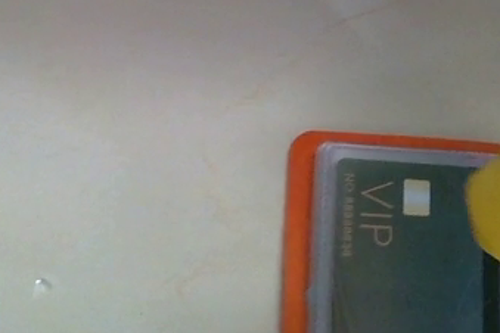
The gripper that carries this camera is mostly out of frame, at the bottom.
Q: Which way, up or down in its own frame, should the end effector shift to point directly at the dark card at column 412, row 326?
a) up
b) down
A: b) down
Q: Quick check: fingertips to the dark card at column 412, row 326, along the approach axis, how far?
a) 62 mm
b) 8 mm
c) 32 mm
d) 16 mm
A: a) 62 mm
